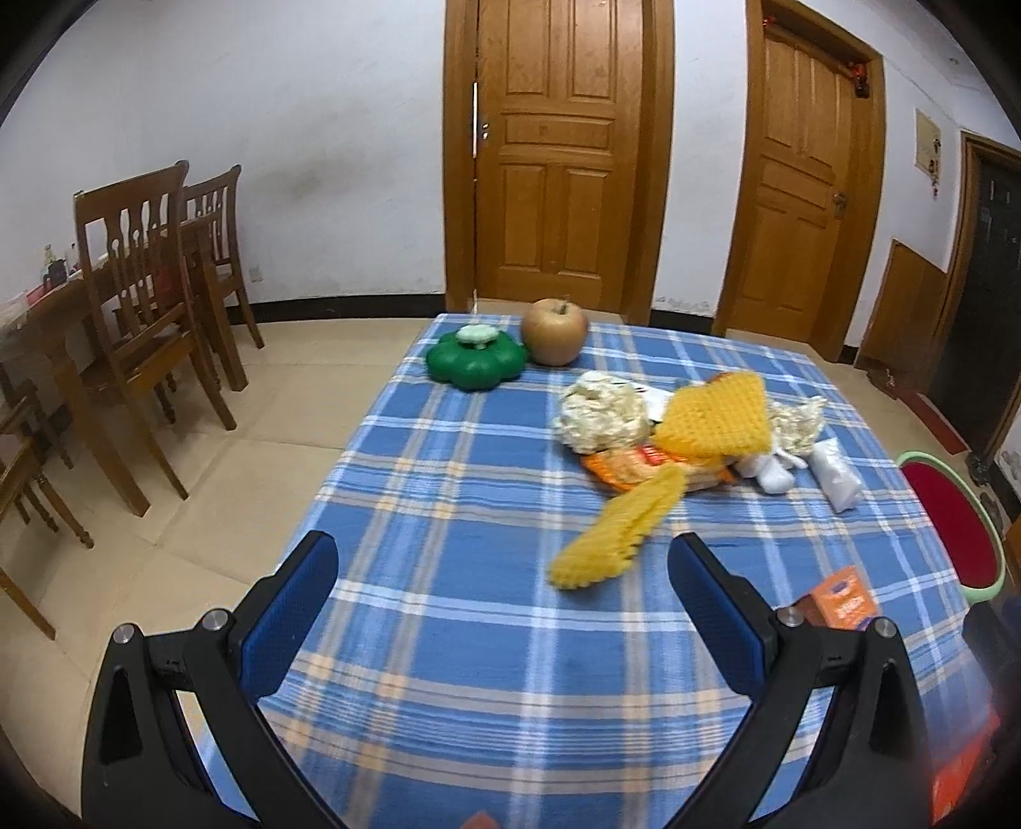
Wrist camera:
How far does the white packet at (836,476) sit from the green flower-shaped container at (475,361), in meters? 0.331 meters
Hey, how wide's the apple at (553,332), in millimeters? 64 millimeters
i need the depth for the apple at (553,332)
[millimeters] 360 millimeters
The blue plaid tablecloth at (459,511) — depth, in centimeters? 23.9 centimeters
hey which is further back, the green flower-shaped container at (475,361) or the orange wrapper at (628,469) the green flower-shaped container
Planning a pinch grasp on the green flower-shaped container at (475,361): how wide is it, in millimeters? 91 millimeters
